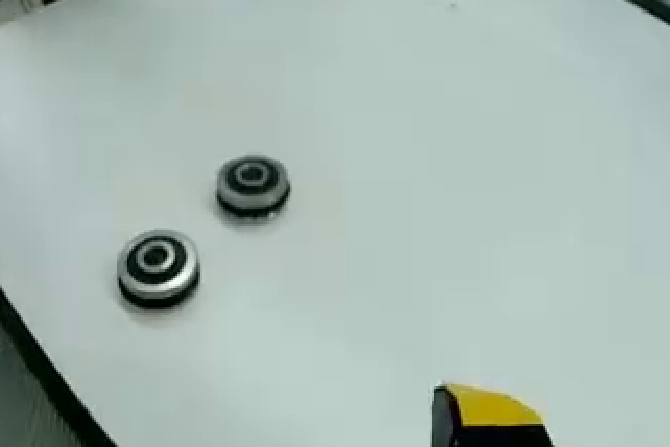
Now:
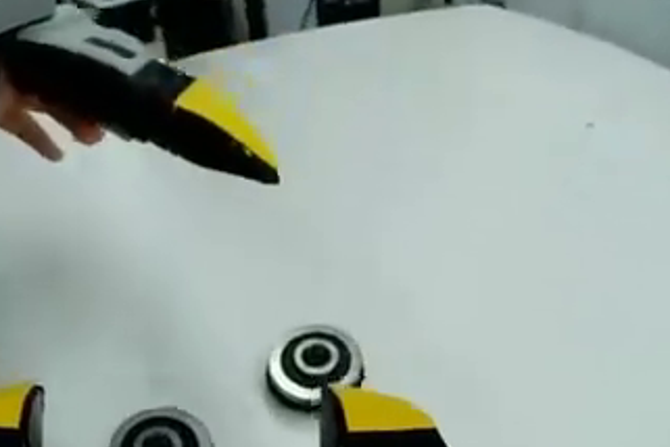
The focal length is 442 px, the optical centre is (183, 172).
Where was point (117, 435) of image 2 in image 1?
[123, 253]
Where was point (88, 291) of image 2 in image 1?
[53, 178]
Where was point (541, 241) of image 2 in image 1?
[412, 87]
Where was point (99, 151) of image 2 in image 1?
[23, 77]
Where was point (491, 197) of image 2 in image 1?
[364, 61]
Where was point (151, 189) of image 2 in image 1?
[80, 95]
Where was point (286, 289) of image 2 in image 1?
[212, 142]
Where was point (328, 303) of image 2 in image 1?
[247, 146]
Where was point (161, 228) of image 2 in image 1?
[98, 121]
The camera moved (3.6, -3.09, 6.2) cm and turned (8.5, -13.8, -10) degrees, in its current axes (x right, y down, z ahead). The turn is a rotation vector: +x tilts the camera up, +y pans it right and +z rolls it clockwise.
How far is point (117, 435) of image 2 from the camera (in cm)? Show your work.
Match in image 1: (123, 253)
Lens distortion: too large to triangulate
Depth ≈ 15.5 cm
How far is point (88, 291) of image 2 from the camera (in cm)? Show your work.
Match in image 1: (53, 178)
Lens distortion: small
Corrected for the turn = (53, 178) rotated by (-8.5, 13.8, 10) degrees = (157, 230)
Shift in x = 157 - 88 = 69 px
Pixels from centre = 157 - 183 = -26 px
Depth = (focal length × move right - pixels from centre × move ahead) / shift = (442 × 3.6 - (-26) × 6.2) / 69 = (1591.2 - (-161.2)) / 69 = 1752.4 / 69 = 25.4 cm
